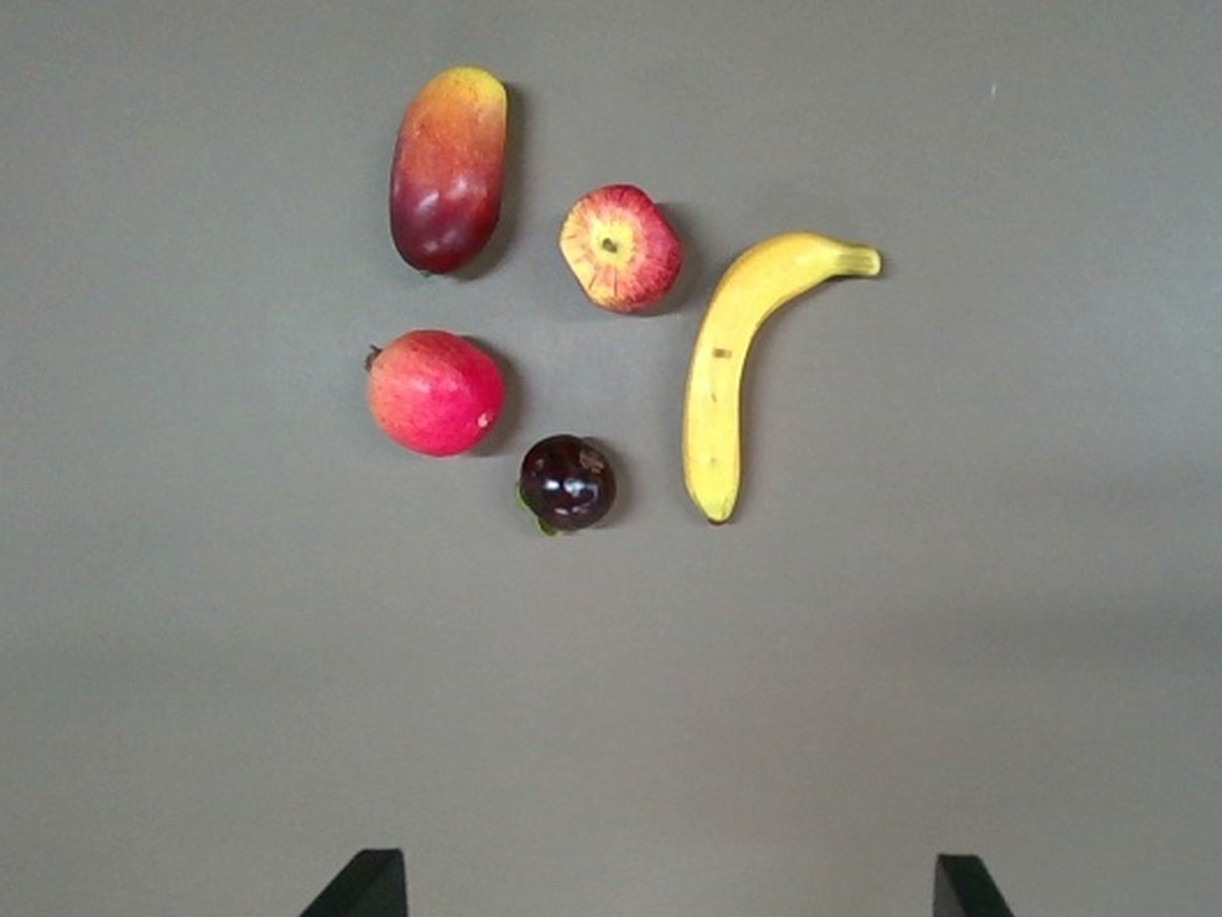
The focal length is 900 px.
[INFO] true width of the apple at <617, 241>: 6.1 centimetres.
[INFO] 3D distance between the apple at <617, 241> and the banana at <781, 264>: 9.8 centimetres.
